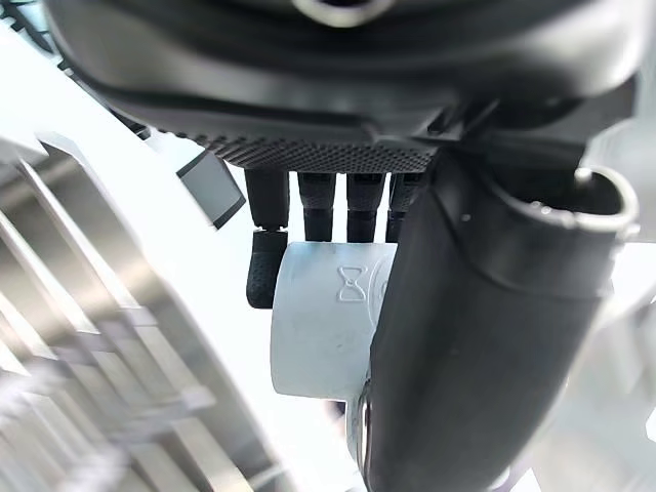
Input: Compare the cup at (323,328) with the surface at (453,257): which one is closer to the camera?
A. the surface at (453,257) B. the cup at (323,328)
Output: A
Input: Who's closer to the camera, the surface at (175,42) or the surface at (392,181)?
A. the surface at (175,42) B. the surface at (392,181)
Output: A
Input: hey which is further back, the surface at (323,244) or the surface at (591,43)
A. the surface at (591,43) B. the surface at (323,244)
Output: B
